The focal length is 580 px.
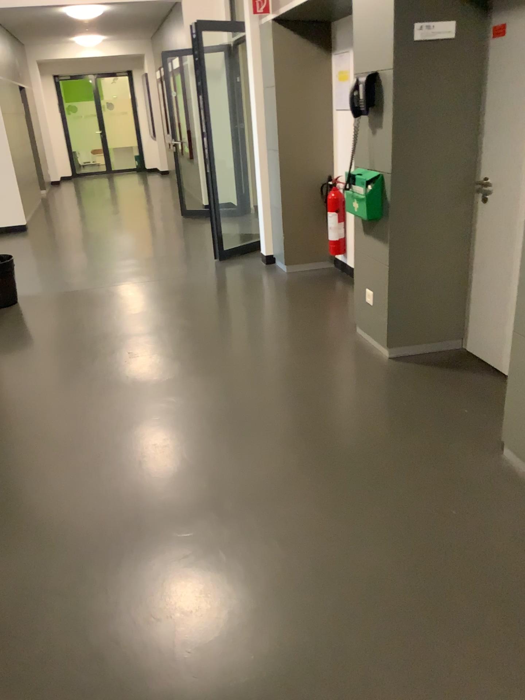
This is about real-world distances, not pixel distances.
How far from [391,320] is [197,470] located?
151cm

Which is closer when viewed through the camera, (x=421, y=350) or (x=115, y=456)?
(x=115, y=456)

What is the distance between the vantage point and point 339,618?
70.2 inches

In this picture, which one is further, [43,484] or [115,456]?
[115,456]

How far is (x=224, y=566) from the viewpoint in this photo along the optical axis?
79.6 inches

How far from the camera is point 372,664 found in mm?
1637

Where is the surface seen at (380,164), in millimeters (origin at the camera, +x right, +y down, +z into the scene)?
(666, -999, 3246)

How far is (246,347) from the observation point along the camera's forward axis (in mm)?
3820

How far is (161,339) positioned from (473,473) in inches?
92.5

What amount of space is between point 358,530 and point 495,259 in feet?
5.76

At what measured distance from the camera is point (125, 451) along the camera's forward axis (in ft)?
9.05

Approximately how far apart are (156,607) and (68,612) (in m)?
0.29

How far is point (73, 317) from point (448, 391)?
295cm

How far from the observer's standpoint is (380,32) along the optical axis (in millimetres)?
3047

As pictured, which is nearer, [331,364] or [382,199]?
[382,199]

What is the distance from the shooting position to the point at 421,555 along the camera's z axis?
2004 mm

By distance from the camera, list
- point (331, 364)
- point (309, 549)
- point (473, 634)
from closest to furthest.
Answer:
point (473, 634), point (309, 549), point (331, 364)

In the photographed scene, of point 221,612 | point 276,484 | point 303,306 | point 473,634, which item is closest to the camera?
point 473,634

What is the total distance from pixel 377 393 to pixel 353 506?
0.95 metres

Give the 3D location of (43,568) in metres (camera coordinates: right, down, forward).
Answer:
(-0.78, 0.81, 2.07)

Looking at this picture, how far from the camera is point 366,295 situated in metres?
3.68

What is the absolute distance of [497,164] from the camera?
116 inches

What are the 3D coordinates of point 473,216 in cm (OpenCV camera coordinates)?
(119, -71, 325)
